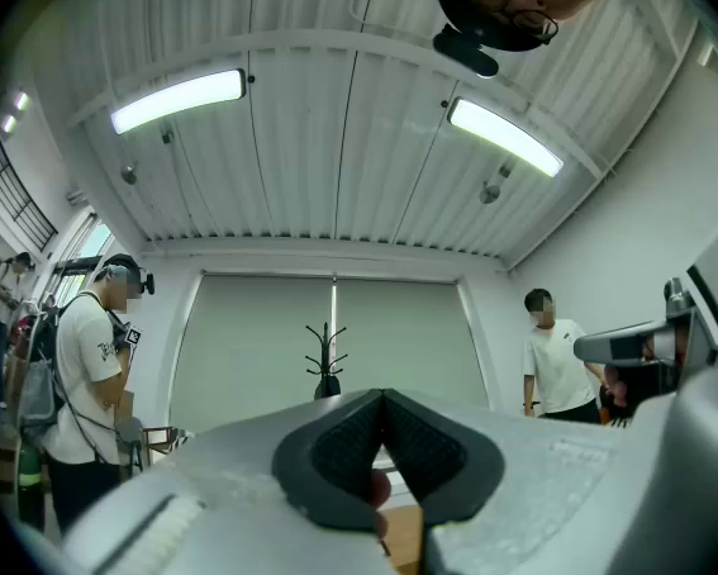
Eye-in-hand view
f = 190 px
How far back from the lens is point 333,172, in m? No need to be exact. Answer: 1.5
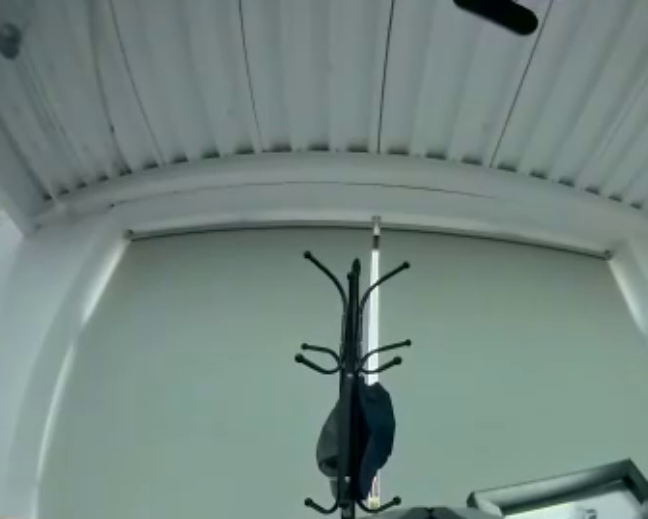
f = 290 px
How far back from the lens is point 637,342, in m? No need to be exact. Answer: 1.0
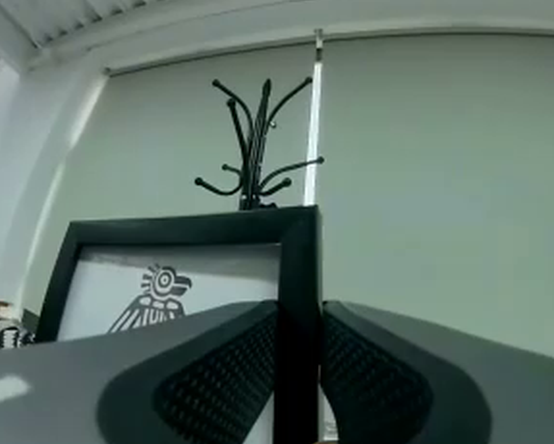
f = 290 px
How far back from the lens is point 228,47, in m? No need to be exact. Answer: 1.6
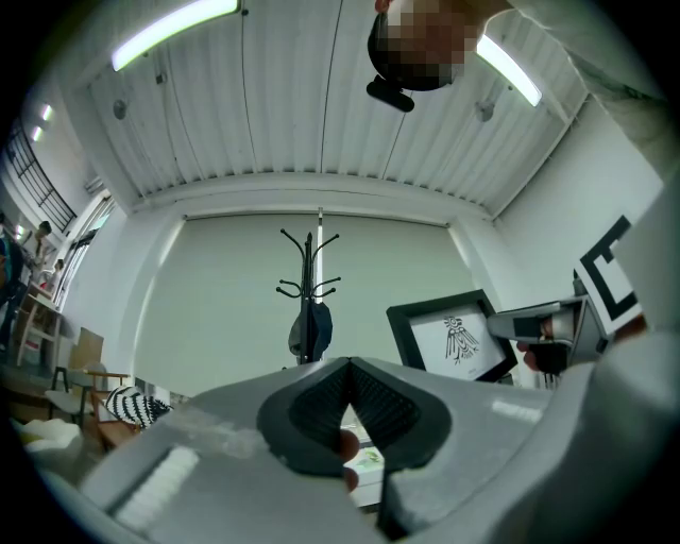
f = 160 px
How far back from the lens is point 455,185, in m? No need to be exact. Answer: 1.7
